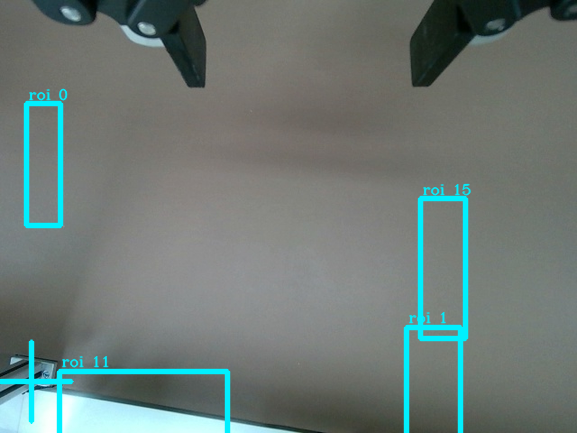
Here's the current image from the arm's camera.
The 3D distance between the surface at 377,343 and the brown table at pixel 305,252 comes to 0.195 m.
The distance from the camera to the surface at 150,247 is 0.621 m.
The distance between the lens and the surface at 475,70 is 0.604 m.
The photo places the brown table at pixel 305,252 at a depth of 0.603 m.
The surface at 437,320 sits 0.582 m from the camera.
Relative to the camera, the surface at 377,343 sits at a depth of 0.586 m.
